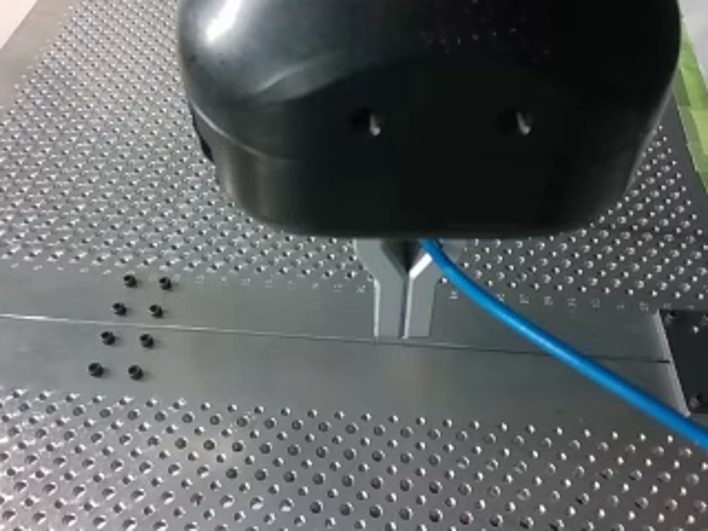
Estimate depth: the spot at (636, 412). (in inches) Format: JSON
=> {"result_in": 19.9}
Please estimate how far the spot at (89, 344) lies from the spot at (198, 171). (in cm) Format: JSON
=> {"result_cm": 21.8}
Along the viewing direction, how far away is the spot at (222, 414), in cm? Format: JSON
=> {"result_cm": 49.2}
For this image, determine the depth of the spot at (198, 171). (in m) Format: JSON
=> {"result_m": 0.676}
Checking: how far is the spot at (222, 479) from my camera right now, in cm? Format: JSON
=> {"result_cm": 45.8}
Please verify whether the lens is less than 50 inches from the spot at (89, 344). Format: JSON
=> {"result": true}
